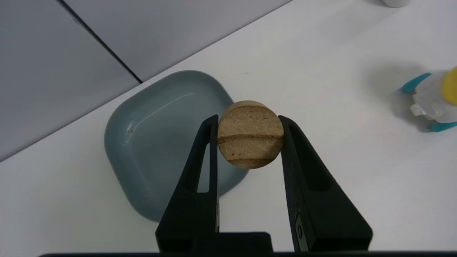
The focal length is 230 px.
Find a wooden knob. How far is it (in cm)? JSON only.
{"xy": [250, 130], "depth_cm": 10.6}
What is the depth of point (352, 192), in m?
0.228
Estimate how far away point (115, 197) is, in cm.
24.6
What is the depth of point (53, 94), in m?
0.220
